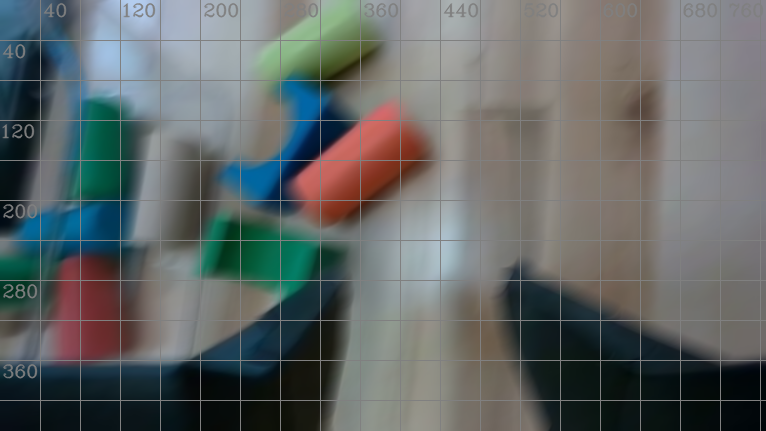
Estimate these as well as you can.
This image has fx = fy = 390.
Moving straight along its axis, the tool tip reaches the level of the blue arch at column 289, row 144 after three inches.
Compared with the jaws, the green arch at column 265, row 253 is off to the left.
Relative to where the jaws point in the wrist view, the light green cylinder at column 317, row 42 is three inches up.
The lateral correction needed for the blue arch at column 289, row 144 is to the left.
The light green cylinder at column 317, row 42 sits seven inches from the camera.
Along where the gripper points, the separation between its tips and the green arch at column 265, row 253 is three inches.
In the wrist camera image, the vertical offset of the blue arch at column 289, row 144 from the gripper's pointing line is one inch up.
